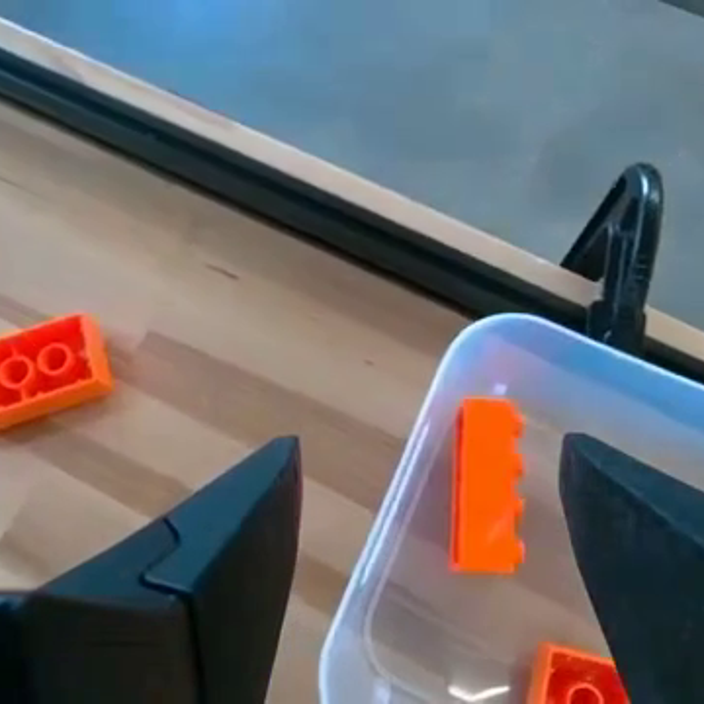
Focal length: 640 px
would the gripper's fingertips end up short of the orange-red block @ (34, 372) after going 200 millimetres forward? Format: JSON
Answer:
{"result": false}
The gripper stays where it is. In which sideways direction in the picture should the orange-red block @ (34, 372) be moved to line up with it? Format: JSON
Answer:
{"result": "right"}
